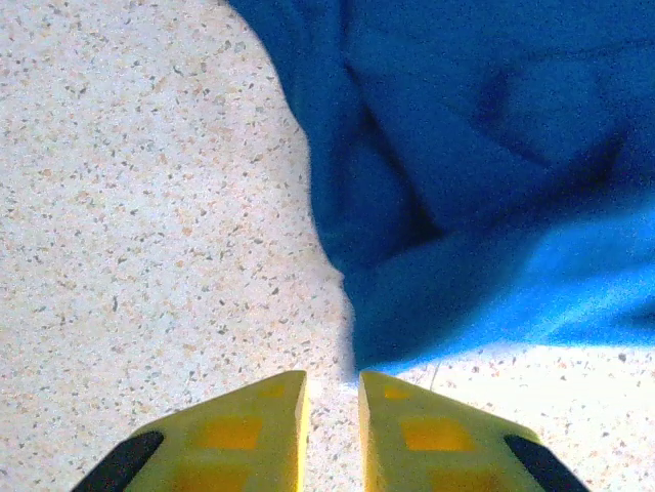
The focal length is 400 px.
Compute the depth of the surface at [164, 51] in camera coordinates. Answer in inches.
Looks like 7.1 inches.
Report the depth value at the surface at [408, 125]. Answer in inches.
The camera is 6.8 inches from the surface at [408, 125].
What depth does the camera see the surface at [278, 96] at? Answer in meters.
0.180 meters or so.
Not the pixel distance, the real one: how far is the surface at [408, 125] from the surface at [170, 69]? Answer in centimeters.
Approximately 11.2 centimeters.
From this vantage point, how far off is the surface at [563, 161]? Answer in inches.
Looks like 6.5 inches.
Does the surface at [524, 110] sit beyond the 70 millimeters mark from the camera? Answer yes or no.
yes
